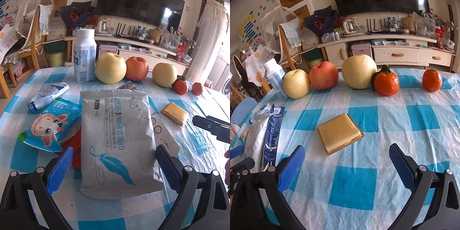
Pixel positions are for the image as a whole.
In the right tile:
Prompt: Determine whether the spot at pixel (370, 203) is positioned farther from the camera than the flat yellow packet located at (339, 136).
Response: no

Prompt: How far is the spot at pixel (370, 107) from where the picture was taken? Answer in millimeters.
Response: 197mm

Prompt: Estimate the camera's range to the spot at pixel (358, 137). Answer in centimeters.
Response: 15.4cm

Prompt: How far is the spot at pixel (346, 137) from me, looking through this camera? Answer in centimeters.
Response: 15.2cm

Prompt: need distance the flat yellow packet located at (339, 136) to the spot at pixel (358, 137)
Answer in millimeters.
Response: 27mm

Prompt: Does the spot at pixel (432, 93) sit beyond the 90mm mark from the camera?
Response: yes

